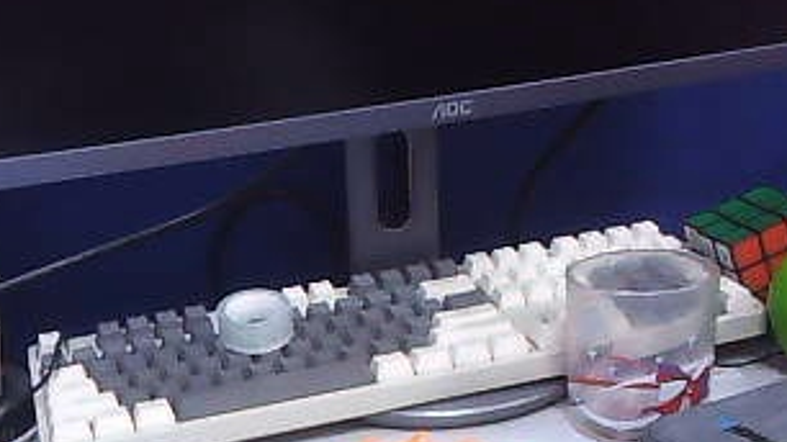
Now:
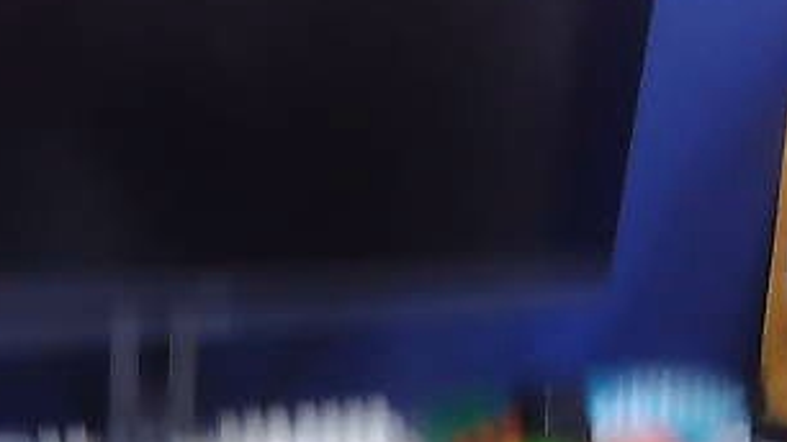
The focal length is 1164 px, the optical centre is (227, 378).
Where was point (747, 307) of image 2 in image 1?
out of view
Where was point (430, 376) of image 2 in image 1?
[700, 159]
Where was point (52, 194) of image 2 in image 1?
out of view
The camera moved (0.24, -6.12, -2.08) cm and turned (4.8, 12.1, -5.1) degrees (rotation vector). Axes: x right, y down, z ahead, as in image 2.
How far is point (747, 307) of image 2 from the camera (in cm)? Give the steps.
Same point in image 1: out of view, so can't triangulate
Estimated depth ≈ 104.8 cm
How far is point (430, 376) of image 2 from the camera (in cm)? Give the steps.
Same point in image 1: (700, 159)
Lens distortion: small
Without the rotation = (700, 159) rotated by (-4.8, -12.1, 5.1) degrees = (441, 298)
Shift in y = 298 - 376 = -78 px
Pixels from centre = 298 - 378 = -80 px
Depth = (focal length × move down - pixels from centre × move ahead) / shift = (1164 × (-6.12) - (-80) × (-2.08)) / (-78) = (-7123.68 - 166.4) / (-78) = -7290.08 / (-78) = 93.5 cm
